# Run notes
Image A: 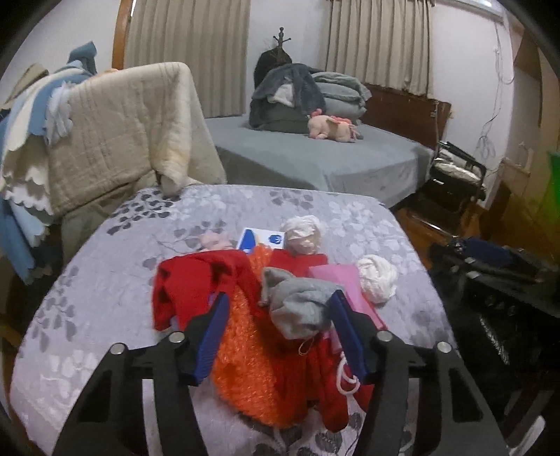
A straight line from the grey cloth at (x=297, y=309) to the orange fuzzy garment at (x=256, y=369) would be 5 centimeters long.
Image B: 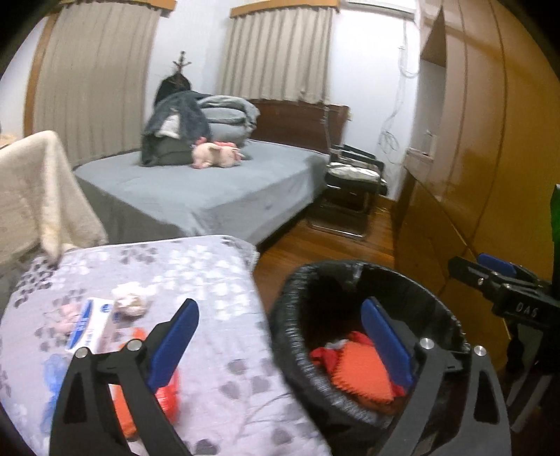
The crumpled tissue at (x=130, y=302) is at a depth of 24 centimeters.
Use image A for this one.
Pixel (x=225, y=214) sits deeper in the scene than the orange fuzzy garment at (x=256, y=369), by 24 centimeters.
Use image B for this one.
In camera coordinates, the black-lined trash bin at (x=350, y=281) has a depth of 38 centimeters.
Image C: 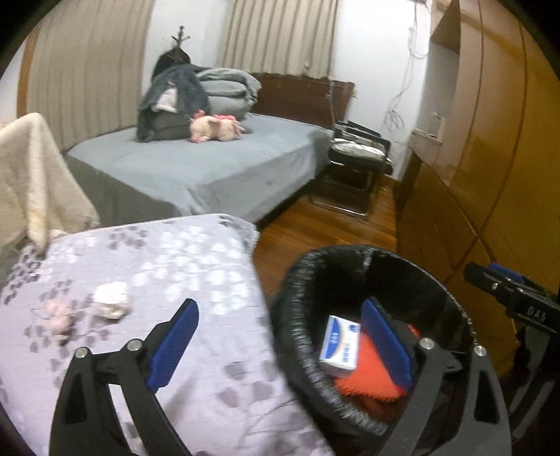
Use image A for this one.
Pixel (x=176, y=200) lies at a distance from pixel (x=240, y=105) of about 253 centimeters.
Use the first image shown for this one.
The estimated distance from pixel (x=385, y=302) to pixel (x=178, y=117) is 48 centimeters.
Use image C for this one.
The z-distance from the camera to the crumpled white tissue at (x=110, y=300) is 20 centimeters.
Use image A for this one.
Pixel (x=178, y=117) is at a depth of 36 centimeters.
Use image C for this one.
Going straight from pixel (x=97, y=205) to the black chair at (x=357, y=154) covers 168 centimeters.
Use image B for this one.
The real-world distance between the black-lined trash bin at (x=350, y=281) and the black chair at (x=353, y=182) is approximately 119 centimeters.
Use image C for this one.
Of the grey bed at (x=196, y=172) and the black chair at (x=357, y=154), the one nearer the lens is the grey bed.
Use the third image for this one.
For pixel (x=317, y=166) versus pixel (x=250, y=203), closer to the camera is pixel (x=250, y=203).
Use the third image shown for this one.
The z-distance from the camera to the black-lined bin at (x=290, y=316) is 23 centimeters.
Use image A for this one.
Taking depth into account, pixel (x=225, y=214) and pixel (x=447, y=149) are 148 centimeters apart.
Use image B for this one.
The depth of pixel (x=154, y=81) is 183 centimeters.
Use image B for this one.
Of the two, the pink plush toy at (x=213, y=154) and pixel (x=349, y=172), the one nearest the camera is the pink plush toy at (x=213, y=154).
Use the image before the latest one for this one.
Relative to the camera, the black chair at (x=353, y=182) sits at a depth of 140 centimeters.
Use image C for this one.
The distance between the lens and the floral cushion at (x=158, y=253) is 32 centimeters.
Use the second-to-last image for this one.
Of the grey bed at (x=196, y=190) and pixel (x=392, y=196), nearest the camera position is the grey bed at (x=196, y=190).
